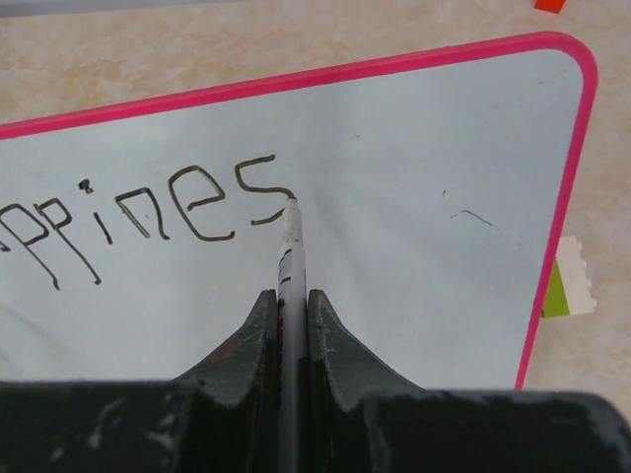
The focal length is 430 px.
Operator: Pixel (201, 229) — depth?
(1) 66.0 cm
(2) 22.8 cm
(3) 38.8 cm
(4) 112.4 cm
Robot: 2
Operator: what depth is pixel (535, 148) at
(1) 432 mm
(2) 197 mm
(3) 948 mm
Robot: 2
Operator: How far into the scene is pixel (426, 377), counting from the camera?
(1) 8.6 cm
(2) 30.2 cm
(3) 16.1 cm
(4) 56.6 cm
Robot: 2
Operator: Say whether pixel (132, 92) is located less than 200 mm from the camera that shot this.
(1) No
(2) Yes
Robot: 1
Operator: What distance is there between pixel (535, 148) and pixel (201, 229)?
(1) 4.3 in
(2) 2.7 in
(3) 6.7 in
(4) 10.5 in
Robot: 3
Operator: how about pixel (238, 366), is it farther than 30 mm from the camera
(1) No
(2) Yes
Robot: 2
